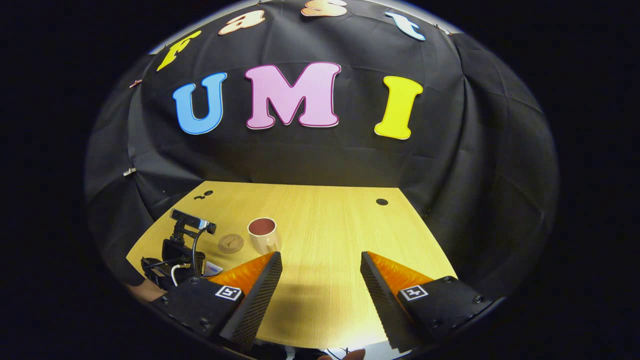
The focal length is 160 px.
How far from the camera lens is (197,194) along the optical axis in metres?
0.66

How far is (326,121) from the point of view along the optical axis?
1.838 feet

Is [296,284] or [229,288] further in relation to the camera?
[296,284]

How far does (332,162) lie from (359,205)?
0.744 feet

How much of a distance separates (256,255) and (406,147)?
27.48 inches

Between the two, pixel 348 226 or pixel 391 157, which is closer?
pixel 348 226

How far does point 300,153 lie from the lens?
0.64 metres

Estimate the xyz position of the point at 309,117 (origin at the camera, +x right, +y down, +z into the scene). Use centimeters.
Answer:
(-3.8, -27.9, 54.9)

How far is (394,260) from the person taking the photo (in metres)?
0.35

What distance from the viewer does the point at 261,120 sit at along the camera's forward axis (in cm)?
54.7

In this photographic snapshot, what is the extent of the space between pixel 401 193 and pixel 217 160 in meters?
0.88

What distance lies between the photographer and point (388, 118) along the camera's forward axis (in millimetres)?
526

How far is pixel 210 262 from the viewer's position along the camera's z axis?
0.31 metres

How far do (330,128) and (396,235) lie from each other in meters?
0.48

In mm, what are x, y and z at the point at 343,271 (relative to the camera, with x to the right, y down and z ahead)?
(55, 236, 332)

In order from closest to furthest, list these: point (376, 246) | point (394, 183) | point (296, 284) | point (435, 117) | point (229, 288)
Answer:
point (229, 288) < point (296, 284) < point (376, 246) < point (435, 117) < point (394, 183)

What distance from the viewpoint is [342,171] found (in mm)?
692

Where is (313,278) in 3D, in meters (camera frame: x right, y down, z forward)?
(-0.015, 0.247, 0.313)

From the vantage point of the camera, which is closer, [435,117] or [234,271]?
[234,271]

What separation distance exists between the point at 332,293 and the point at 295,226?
266mm

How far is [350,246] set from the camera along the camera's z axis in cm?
41.0

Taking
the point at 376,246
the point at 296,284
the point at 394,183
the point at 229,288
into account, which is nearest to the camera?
the point at 229,288

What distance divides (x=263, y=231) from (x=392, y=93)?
0.68m
